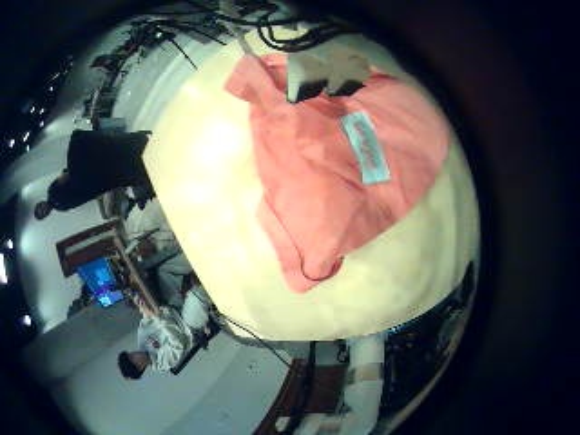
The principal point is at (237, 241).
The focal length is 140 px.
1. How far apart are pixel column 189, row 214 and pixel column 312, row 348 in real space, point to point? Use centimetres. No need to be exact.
51 cm
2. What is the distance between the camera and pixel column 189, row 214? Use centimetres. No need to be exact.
35 cm
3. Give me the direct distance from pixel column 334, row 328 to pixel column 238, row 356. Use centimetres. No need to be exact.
206 cm
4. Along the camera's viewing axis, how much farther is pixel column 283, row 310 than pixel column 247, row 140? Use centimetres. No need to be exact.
9 cm
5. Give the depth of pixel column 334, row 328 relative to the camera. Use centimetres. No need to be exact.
23 cm
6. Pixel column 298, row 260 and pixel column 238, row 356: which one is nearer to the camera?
pixel column 298, row 260
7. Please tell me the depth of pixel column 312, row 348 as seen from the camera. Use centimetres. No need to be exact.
28 cm
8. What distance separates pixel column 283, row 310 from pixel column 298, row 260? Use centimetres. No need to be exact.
18 cm
